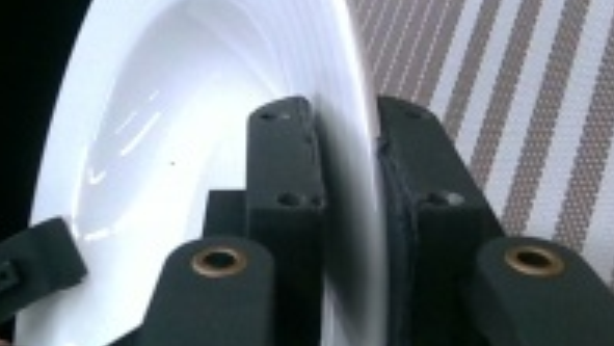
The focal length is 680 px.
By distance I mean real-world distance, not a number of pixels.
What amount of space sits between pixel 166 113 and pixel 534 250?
16.0 cm

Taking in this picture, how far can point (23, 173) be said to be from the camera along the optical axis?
3.284ft

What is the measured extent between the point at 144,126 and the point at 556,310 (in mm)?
179

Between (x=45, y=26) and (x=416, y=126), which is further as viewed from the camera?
(x=45, y=26)

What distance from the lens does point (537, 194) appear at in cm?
23.0

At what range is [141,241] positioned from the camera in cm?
22.7

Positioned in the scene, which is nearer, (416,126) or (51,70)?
(416,126)

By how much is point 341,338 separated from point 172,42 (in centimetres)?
13.3

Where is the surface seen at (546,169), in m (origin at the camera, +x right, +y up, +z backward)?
(0.080, 0.001, -0.230)

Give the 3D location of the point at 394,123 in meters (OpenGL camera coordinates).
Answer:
(0.012, 0.007, -0.095)

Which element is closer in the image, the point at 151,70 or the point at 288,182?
the point at 288,182

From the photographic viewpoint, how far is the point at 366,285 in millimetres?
85

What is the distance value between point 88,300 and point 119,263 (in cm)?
1.7

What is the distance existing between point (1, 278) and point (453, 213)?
19.2cm

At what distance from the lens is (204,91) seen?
0.20m

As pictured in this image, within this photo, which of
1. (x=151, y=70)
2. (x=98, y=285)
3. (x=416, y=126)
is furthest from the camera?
(x=98, y=285)

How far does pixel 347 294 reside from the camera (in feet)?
0.29

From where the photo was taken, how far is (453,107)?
280 mm

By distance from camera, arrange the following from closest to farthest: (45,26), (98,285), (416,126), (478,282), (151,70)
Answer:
(478,282), (416,126), (151,70), (98,285), (45,26)

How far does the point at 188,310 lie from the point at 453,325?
0.03 m

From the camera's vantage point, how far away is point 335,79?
3.92 inches

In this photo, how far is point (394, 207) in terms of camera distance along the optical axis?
8.2cm

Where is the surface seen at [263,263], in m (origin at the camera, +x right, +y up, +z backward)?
(-0.005, -0.009, -0.072)
